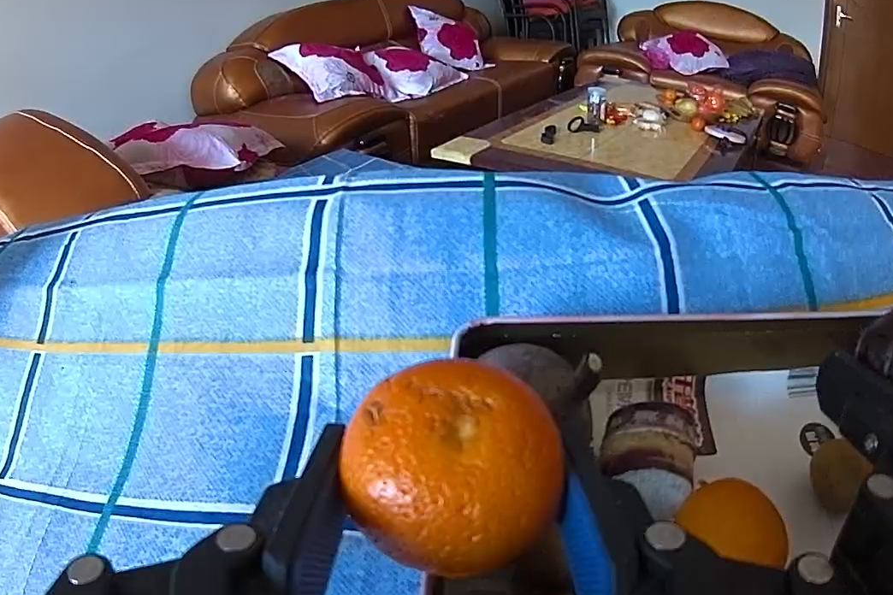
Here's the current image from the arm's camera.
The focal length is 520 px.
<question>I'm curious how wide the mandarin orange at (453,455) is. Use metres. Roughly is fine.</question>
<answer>0.04 m.</answer>
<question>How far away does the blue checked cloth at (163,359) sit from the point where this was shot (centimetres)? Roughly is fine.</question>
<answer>21 cm.</answer>
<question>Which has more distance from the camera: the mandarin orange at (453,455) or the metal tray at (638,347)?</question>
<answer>The metal tray.</answer>
